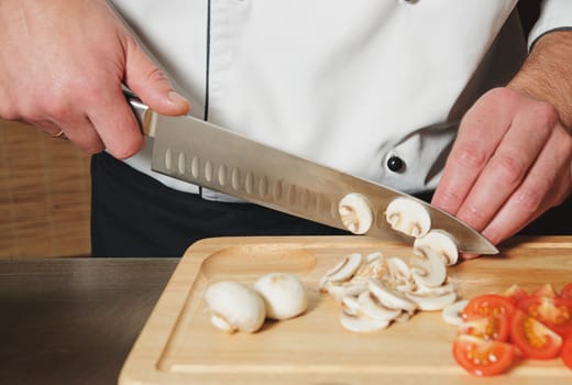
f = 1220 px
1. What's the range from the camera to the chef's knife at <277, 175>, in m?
0.772
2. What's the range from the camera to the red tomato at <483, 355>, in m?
0.647
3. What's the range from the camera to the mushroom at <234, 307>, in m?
0.680
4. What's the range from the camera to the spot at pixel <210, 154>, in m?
0.759
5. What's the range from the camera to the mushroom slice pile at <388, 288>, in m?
0.715
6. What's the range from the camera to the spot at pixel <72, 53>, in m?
0.722
